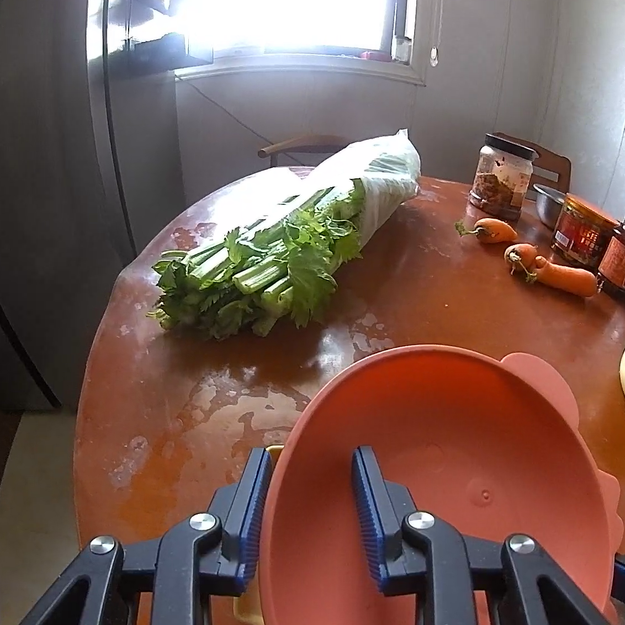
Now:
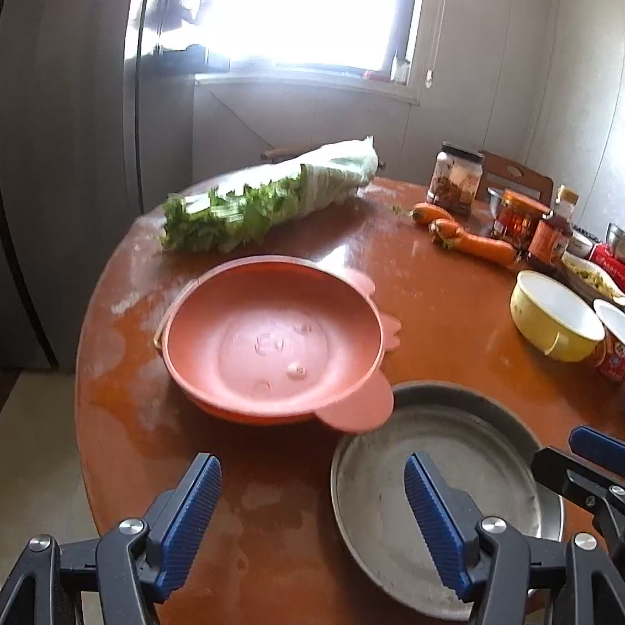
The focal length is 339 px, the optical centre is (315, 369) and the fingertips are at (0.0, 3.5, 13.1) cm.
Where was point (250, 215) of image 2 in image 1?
[301, 278]
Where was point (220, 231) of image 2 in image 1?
[252, 304]
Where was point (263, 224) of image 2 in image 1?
[323, 291]
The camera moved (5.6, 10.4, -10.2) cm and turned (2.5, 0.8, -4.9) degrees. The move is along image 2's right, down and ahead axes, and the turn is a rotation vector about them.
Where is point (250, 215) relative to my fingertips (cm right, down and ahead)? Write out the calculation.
Same point in image 1: (301, 278)
Lens distortion: too large to triangulate
Depth: about 29.6 cm
Right of the camera: about -6.2 cm
Down from the camera: about -14.7 cm
From the fingertips = (right, down, depth) - fingertips = (-6.2, -14.7, 29.6) - (0.0, 3.5, 13.1) = (-6.2, -18.2, 16.5) cm
Between the fingers? no
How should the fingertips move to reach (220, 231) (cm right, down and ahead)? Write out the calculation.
Same point in image 1: (252, 304)
Lens distortion: too large to triangulate
Depth: about 30.7 cm
Right of the camera: about -9.4 cm
Down from the camera: about -13.7 cm
From the fingertips = (right, down, depth) - fingertips = (-9.4, -13.7, 30.7) - (0.0, 3.5, 13.1) = (-9.4, -17.2, 17.6) cm
Between the fingers? no
